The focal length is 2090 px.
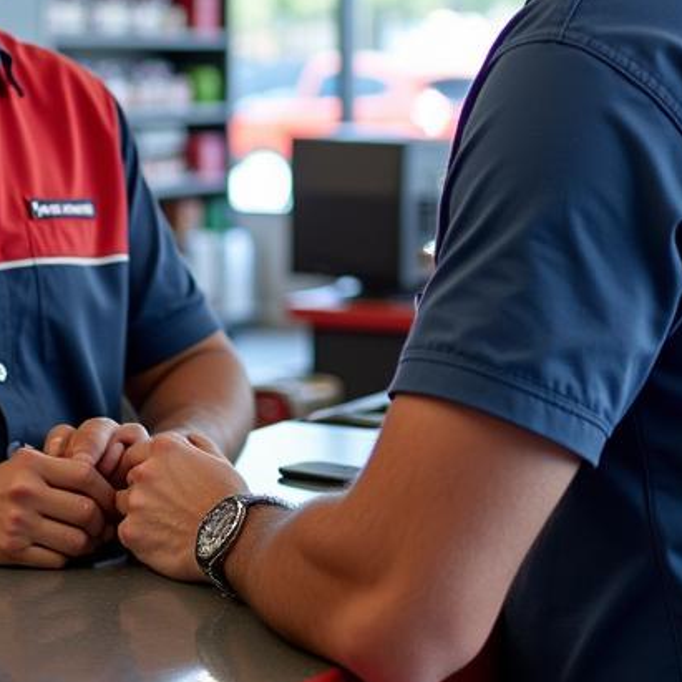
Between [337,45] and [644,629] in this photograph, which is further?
[337,45]

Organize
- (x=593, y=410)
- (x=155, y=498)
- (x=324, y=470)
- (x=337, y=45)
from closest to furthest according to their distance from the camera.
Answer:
(x=593, y=410)
(x=155, y=498)
(x=324, y=470)
(x=337, y=45)

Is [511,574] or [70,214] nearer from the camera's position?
[511,574]

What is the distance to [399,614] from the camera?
1352mm

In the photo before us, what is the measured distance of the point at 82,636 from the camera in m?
1.56

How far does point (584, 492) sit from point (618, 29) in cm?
32

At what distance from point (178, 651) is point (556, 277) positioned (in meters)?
0.43

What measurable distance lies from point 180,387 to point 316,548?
3.61 feet

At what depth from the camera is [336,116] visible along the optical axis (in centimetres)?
1253

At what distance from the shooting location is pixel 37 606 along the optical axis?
165cm

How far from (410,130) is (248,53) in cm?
130

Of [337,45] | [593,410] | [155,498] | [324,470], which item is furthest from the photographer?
[337,45]

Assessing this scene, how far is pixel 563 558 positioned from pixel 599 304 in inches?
9.9

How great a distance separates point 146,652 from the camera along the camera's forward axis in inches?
59.4

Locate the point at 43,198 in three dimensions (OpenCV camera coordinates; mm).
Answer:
(-340, -163, 2380)

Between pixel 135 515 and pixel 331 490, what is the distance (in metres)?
0.36

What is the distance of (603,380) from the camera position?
130 centimetres

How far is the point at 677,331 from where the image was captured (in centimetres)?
137

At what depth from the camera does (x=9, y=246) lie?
231 centimetres

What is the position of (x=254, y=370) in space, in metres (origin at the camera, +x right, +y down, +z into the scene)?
(-0.45, 0.15, 10.93)

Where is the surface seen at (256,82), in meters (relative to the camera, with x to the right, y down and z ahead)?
(-0.53, -1.61, 12.94)

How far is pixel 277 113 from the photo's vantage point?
12850 mm
